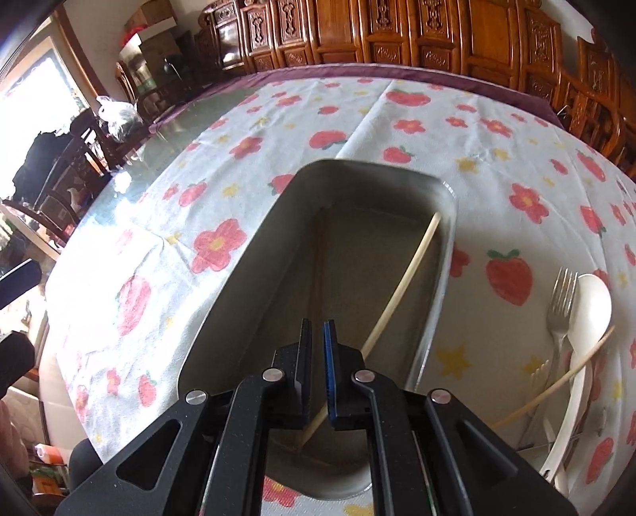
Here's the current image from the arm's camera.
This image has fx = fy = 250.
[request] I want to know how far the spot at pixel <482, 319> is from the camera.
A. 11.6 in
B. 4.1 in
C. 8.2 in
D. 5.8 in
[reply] D.
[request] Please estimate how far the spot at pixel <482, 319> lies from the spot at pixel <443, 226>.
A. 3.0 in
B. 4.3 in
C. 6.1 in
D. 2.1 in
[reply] A.
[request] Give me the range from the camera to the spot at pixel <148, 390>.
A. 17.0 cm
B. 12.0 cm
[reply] A.
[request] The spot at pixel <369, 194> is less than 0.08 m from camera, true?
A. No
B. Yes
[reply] A.
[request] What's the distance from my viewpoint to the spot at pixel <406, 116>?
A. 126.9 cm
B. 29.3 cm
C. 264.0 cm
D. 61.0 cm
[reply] B.
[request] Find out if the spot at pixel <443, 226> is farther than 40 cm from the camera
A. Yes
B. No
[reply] B.
